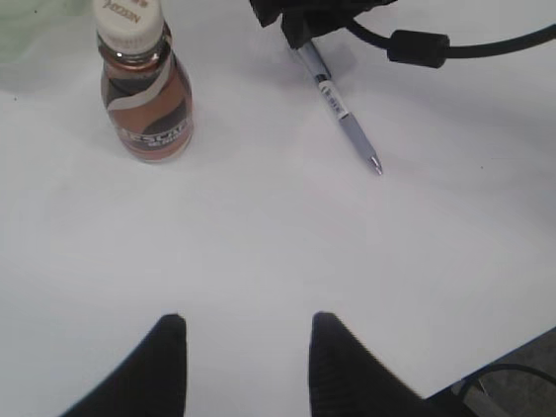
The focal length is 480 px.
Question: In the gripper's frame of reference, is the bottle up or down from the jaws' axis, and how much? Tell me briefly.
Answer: That's 4.2 centimeters up, gripper frame.

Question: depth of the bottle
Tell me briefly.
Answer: Around 27.8 centimeters.

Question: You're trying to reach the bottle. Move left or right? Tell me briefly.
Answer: From what I can see, left.

